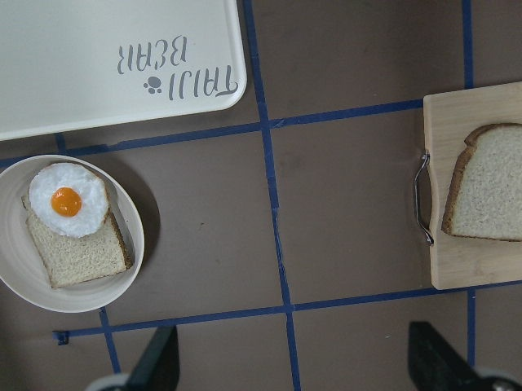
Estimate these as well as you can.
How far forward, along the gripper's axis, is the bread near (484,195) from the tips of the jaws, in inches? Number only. 11.2
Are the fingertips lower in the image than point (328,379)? no
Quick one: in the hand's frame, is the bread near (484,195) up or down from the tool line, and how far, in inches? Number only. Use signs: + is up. 1.0
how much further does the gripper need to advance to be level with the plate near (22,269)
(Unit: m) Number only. 0.310
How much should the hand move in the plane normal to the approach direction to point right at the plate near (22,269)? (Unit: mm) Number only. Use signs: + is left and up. (316, -70)
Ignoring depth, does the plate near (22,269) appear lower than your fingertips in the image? no
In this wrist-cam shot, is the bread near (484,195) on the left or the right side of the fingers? right
